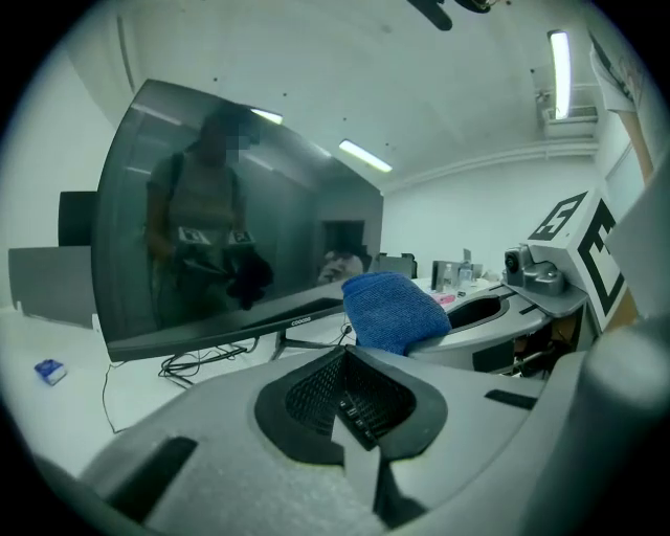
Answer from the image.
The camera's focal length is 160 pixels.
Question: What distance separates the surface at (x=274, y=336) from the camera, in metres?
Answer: approximately 0.420 m

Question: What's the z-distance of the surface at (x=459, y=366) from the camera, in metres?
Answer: approximately 0.081 m

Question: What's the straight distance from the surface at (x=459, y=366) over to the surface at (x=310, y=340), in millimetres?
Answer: approximately 401 mm

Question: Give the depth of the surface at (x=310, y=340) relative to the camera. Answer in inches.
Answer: approximately 16.5 in

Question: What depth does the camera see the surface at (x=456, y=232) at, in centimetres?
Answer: approximately 258.9 cm

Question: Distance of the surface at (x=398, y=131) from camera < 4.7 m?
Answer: yes

